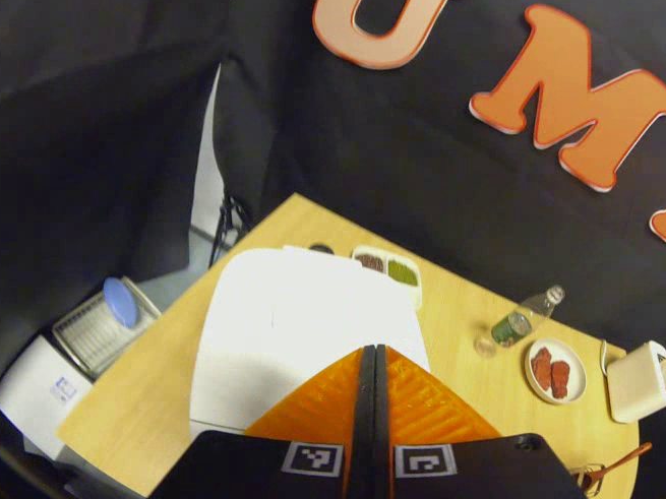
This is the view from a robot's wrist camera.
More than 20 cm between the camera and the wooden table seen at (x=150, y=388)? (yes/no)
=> yes
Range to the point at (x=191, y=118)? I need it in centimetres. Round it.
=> ~82 cm
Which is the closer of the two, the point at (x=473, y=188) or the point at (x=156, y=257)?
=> the point at (x=473, y=188)
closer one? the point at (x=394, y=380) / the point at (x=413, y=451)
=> the point at (x=413, y=451)
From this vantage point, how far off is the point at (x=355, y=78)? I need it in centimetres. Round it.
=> ~63 cm
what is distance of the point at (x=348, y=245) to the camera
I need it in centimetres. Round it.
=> ~75 cm
